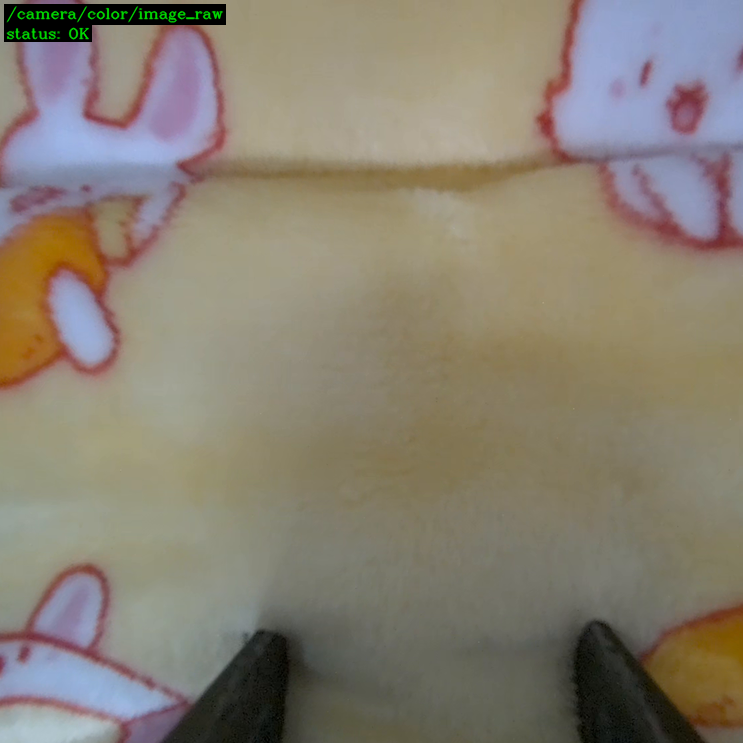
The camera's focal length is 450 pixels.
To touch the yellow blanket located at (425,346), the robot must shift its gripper 0.1 inches left, 2.1 inches up and 1.1 inches forward.
